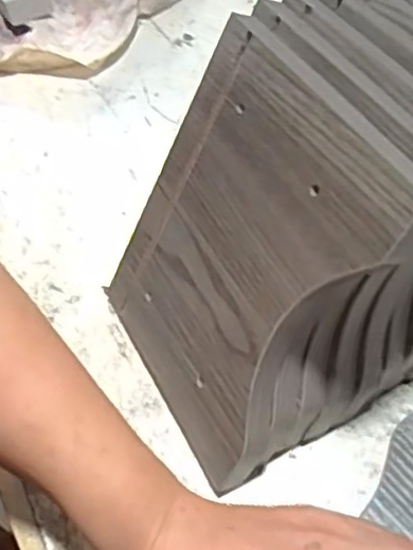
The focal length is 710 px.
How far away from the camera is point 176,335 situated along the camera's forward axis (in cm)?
39.2

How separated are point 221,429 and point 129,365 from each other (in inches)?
3.43

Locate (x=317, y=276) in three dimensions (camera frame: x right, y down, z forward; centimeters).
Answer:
(4.7, 0.0, 30.4)

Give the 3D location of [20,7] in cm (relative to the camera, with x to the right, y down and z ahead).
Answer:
(-17.0, -24.4, 63.5)

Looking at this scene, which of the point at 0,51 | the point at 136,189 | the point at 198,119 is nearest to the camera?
the point at 198,119

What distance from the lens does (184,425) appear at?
39.4cm

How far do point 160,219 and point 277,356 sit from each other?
10.8 centimetres

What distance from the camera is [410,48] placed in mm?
321

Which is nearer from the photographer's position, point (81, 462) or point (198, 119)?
point (81, 462)

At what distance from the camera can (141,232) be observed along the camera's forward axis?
41.1 centimetres

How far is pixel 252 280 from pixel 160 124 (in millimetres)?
260

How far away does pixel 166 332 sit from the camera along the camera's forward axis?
399 millimetres

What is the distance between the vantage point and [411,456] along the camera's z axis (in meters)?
0.37

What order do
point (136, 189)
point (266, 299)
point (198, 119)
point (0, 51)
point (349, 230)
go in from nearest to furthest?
1. point (349, 230)
2. point (266, 299)
3. point (198, 119)
4. point (136, 189)
5. point (0, 51)

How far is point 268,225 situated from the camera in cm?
32.8

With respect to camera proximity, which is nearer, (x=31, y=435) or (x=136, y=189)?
(x=31, y=435)

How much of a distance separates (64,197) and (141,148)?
0.240ft

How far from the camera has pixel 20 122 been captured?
0.57m

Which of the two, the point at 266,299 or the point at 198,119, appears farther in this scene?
the point at 198,119

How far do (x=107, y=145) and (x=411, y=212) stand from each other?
333 mm

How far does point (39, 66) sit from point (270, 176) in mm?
350

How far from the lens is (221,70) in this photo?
34.5 centimetres

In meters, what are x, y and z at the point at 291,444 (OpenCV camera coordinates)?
(0.045, 0.090, 0.384)
